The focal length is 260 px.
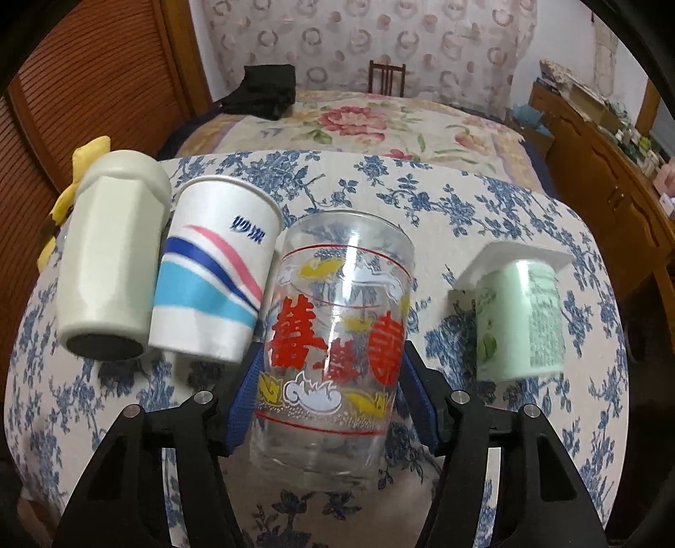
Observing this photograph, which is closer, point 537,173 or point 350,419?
point 350,419

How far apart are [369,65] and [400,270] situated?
6.260 ft

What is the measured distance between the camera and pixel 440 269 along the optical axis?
6.33 inches

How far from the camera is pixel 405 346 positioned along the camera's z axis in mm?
107

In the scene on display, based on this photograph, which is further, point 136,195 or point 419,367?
point 136,195

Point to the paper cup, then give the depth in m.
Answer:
[215,286], 0.102 m

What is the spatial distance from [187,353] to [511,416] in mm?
126

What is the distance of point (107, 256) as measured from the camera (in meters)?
0.102

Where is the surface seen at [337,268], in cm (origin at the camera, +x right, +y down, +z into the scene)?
(0.3, -0.4, 9.3)

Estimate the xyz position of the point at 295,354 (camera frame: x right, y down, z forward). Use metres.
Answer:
(-0.012, 0.025, 0.085)

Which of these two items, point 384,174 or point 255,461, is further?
point 384,174

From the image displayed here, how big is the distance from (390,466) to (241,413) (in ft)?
0.266

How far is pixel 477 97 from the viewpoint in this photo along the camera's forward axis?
1255 millimetres

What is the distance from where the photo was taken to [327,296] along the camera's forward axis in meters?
0.089

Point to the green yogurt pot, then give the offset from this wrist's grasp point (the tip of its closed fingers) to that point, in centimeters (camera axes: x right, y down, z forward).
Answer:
(521, 320), offset (8.3, -1.8, -3.8)

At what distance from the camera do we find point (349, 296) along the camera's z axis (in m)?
0.090

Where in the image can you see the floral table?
(443, 202)

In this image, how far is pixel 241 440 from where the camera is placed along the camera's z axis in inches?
2.81

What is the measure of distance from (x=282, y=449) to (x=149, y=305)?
109 mm

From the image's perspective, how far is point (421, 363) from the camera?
0.096 m
